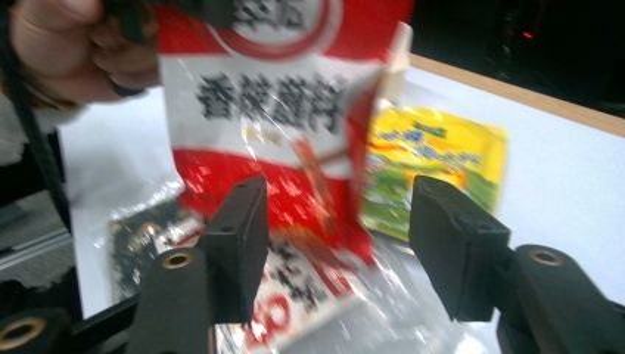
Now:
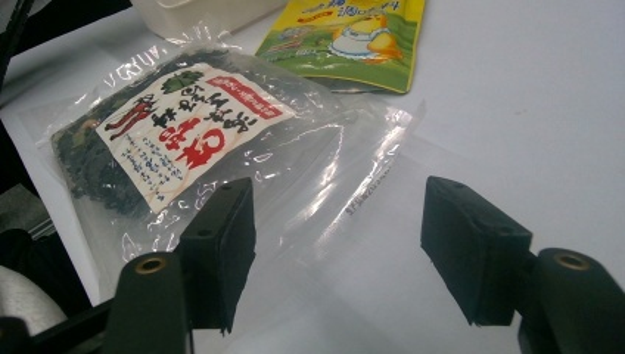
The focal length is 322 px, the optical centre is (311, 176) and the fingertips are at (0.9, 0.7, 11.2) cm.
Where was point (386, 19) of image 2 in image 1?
[466, 178]
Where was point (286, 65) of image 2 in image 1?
[357, 211]
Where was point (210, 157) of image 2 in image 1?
[273, 338]
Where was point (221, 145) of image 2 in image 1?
[287, 323]
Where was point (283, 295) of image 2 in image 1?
out of view
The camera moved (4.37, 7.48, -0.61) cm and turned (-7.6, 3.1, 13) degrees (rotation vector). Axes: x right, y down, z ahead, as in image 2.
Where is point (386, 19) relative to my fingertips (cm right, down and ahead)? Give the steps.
Match in image 1: (466, 178)
Lens distortion: small
With the camera's turn undone = (466, 178) rotated by (7.6, -3.1, -13) degrees = (439, 103)
Parallax in y = 103 - 19 = 84 px
Pixels from centre = 103 - 176 = -73 px
Depth = (focal length × move down - pixels from centre × move ahead) / parallax = (322 × 7.48 - (-73) × (-0.61)) / 84 = (2408.56 - 44.53) / 84 = 2364.03 / 84 = 28.1 cm
Right of the camera ≈ 6.6 cm
Down from the camera ≈ -13.9 cm
Offset = (right, down, depth) - fingertips = (6.6, -13.9, 28.1) - (0.9, 0.7, 11.2) = (5.7, -14.6, 16.9) cm
Is that point where the fingertips would close? no
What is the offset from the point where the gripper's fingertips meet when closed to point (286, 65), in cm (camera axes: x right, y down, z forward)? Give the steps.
Match in image 1: (357, 211)
Lens distortion: small
With the camera's turn undone = (357, 211) rotated by (7.6, -3.1, -13) degrees = (341, 159)
Parallax in y = 159 - 65 = 94 px
Pixels from centre = 159 - 176 = -17 px
Depth = (focal length × move down - pixels from centre × move ahead) / parallax = (322 × 7.48 - (-17) × (-0.61)) / 94 = (2408.56 - 10.37) / 94 = 2398.19 / 94 = 25.5 cm
Right of the camera = (x - centre x) × depth / focal length = (286 - 311) × 25.5 / 322 = -2.0 cm
Down from the camera = (y - centre y) × depth / focal length = (65 - 176) × 25.5 / 322 = -8.8 cm
Offset = (right, down, depth) - fingertips = (-2.0, -8.8, 25.5) - (0.9, 0.7, 11.2) = (-2.9, -9.5, 14.3) cm
Is that point where the fingertips would close? no
